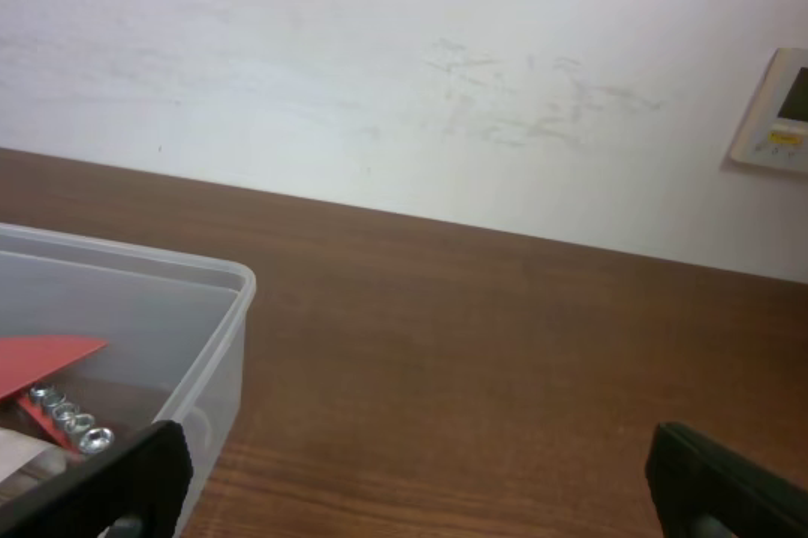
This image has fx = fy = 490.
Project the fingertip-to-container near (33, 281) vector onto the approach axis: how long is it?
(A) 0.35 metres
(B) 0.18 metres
B
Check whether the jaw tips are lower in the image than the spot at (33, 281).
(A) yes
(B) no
A
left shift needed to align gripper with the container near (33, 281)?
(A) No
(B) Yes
B
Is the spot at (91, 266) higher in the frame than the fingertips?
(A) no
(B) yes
B
